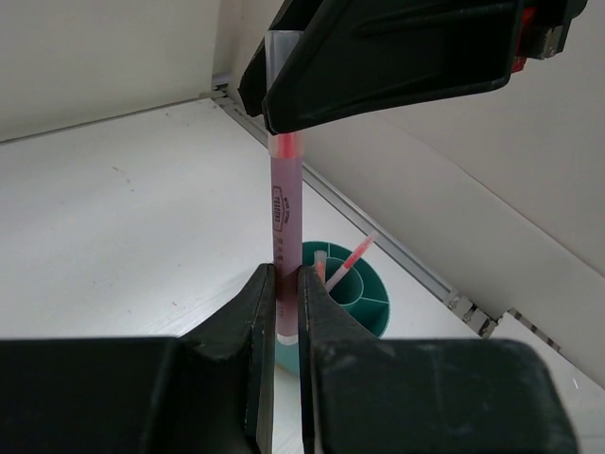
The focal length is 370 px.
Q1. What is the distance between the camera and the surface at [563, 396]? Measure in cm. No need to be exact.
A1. Roughly 53 centimetres.

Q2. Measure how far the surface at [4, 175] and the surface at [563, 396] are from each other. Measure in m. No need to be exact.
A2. Roughly 0.86 metres.

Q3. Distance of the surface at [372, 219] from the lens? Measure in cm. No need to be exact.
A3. Roughly 69 centimetres.

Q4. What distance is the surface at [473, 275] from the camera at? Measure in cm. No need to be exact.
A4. Roughly 63 centimetres.

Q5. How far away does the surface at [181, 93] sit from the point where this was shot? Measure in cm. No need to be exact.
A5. Roughly 75 centimetres.

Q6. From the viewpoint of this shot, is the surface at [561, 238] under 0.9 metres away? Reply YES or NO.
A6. YES.

